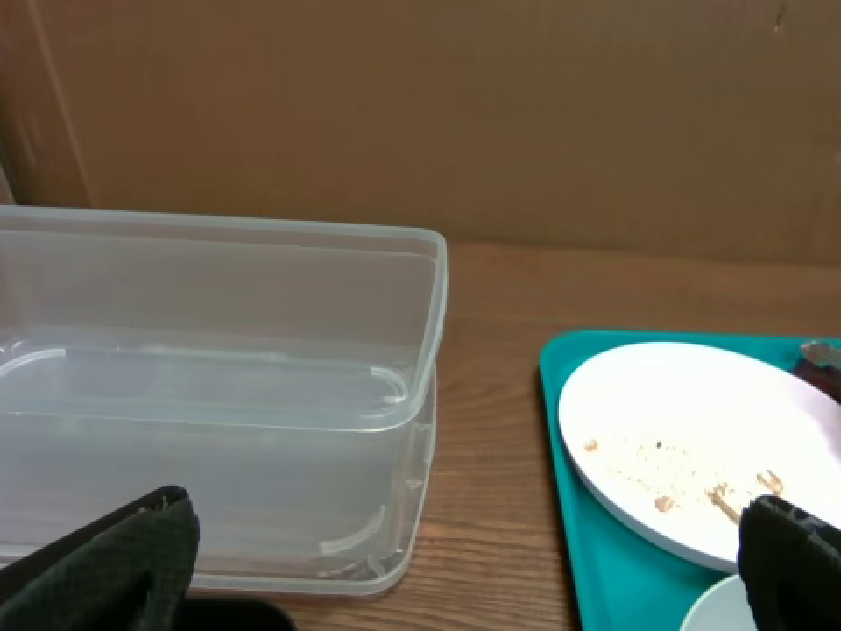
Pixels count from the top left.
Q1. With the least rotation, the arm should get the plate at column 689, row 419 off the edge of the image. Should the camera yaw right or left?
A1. Left.

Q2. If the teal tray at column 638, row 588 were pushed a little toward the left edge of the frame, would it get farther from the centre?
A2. No.

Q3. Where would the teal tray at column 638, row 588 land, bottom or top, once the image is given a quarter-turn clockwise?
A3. Bottom.

